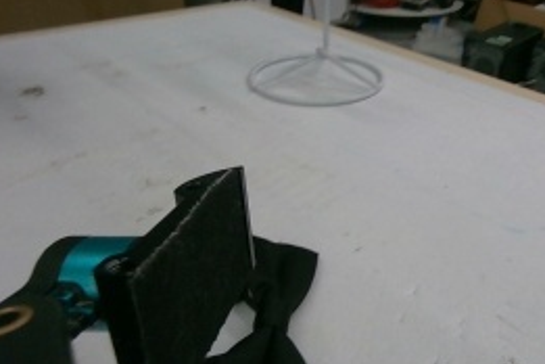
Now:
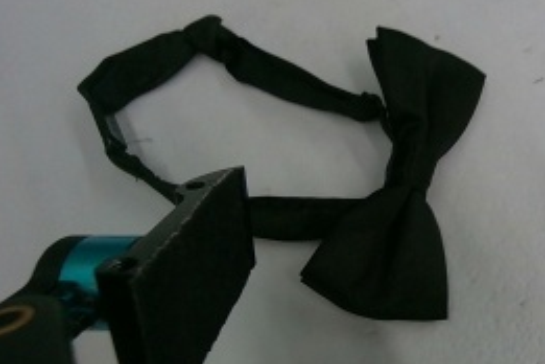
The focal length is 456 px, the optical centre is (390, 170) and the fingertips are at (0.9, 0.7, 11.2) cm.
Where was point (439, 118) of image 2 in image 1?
[287, 282]
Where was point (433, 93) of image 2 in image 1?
[281, 268]
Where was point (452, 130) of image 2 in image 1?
[299, 289]
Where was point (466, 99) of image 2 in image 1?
[306, 268]
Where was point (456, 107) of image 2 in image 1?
[299, 274]
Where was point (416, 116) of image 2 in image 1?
[270, 283]
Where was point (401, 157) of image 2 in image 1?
[262, 310]
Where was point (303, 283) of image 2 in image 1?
out of view
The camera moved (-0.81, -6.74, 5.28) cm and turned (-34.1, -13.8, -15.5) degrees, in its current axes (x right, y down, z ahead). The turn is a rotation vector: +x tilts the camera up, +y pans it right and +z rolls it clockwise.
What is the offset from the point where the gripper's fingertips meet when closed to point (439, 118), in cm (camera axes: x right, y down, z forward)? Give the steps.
Same point in image 1: (287, 282)
Lens distortion: small
With the camera's turn undone = (287, 282) rotated by (34.1, 13.8, 15.5) degrees = (410, -14)
Parallax in y = -14 − 118 = -132 px
Pixels from centre = -14 − 170 = -184 px
Depth = (focal length × move down − pixels from centre × move ahead) / parallax = (456 × (-6.74) − (-184) × 5.28) / (-132) = (-3073.44 − (-971.52)) / (-132) = -2101.92 / (-132) = 15.9 cm
Right of the camera = (x − centre x) × depth / focal length = (439 − 390) × 15.9 / 456 = 1.7 cm
Down from the camera = (y − centre y) × depth / focal length = (118 − 170) × 15.9 / 456 = -1.8 cm
Offset = (right, down, depth) − fingertips = (1.7, -1.8, 15.9) − (0.9, 0.7, 11.2) = (0.8, -2.5, 4.7) cm
Between the fingers? no
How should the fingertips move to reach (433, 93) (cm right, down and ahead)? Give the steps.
Same point in image 1: (281, 268)
Lens distortion: small
With the camera's turn undone = (281, 268) rotated by (34.1, 13.8, 15.5) degrees = (407, -30)
Parallax in y = -30 − 93 = -123 px
Pixels from centre = -30 − 170 = -200 px
Depth = (focal length × move down − pixels from centre × move ahead) / parallax = (456 × (-6.74) − (-200) × 5.28) / (-123) = (-3073.44 − (-1056)) / (-123) = -2017.44 / (-123) = 16.4 cm
Right of the camera = (x − centre x) × depth / focal length = (433 − 390) × 16.4 / 456 = 1.5 cm
Down from the camera = (y − centre y) × depth / focal length = (93 − 170) × 16.4 / 456 = -2.8 cm
Offset = (right, down, depth) − fingertips = (1.5, -2.8, 16.4) − (0.9, 0.7, 11.2) = (0.6, -3.5, 5.2) cm
Between the fingers? no
